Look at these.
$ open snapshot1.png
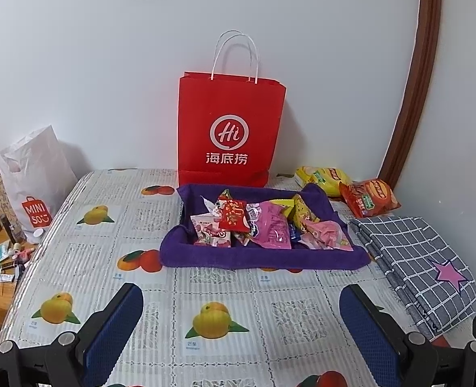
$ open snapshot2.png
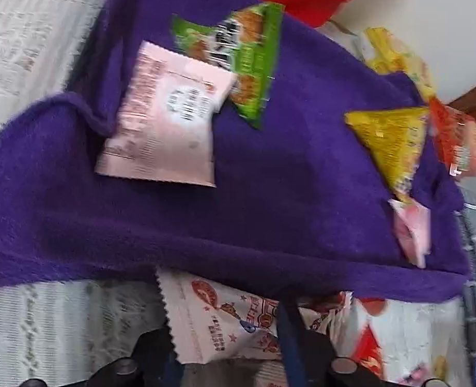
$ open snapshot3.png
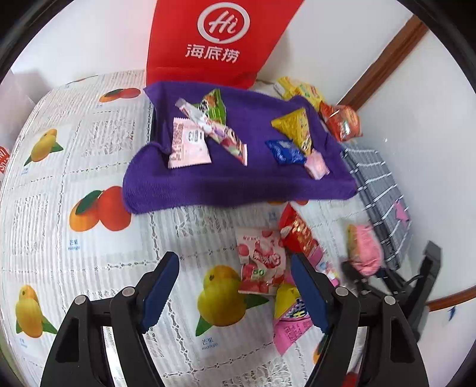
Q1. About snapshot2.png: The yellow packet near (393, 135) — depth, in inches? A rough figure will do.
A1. The depth is 9 in.

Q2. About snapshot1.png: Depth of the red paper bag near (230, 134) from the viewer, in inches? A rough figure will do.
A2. The depth is 21 in.

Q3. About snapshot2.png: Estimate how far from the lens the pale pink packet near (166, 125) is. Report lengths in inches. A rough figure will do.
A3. It's roughly 6 in from the lens.

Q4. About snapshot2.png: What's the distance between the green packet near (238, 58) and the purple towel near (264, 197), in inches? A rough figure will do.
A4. Around 3 in, point to point.

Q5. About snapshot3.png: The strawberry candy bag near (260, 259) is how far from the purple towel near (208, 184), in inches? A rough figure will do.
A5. Around 4 in.

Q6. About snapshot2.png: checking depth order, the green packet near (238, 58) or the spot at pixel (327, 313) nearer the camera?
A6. Looks like the spot at pixel (327, 313).

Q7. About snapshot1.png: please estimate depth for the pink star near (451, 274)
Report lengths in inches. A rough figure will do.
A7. About 15 in from the camera.

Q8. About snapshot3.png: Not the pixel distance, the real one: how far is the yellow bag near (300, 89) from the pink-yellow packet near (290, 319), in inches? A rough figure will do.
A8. Just about 18 in.

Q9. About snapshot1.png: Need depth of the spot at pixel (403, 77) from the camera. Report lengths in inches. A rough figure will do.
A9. That's 24 in.

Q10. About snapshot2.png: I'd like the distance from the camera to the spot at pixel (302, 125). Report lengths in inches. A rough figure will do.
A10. I'd say 9 in.

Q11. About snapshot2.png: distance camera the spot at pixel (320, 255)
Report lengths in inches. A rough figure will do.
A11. 7 in.

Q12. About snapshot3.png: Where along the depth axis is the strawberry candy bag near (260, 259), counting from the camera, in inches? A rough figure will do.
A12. It's about 7 in away.

